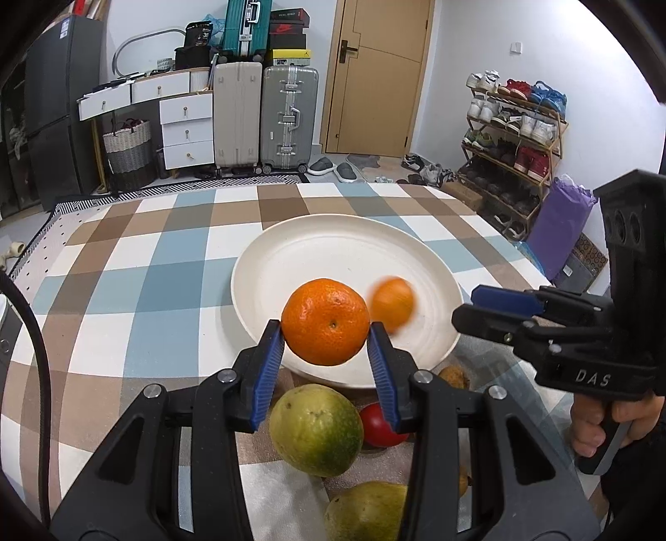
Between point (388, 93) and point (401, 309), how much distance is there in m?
2.517

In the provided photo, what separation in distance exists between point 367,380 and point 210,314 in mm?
151

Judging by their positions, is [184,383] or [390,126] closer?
[184,383]

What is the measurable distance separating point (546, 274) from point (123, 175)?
301.5cm

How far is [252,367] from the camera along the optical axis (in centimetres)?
8.0

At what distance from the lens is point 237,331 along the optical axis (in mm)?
210

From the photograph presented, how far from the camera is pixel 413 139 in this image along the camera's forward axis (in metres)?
2.406

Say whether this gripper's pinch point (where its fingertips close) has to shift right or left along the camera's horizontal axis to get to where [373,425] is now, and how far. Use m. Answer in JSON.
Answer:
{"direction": "right", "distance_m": 0.030}

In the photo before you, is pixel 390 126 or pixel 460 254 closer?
pixel 460 254

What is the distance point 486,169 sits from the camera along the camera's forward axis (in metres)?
1.579

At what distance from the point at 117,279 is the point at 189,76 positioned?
5.492 ft

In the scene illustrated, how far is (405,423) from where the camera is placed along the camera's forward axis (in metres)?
0.061

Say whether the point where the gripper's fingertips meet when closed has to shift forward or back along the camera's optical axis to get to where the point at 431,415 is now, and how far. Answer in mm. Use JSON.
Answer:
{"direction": "back", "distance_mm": 75}

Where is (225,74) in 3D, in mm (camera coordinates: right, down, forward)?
(-645, -1194, 1216)

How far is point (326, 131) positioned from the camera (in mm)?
2166

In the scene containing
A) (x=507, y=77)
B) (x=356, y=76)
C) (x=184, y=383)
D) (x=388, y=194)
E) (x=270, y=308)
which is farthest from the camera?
(x=356, y=76)

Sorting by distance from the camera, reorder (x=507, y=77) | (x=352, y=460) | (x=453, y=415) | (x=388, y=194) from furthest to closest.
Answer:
(x=507, y=77), (x=388, y=194), (x=352, y=460), (x=453, y=415)

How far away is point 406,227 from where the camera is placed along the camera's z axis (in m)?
0.377

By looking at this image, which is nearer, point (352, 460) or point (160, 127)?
point (352, 460)

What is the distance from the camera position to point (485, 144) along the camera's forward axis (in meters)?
1.423

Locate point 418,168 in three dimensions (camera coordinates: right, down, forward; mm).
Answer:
(871, -882, 2209)

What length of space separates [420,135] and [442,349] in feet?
8.993

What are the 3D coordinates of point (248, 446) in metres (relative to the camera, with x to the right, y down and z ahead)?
(-0.053, 0.126, 0.135)

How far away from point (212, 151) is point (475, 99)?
1914 millimetres

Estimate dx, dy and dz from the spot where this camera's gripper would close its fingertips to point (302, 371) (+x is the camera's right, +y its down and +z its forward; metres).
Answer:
(-0.016, 0.043, 0.037)

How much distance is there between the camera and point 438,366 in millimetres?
197

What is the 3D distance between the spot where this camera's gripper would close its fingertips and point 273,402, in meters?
0.086
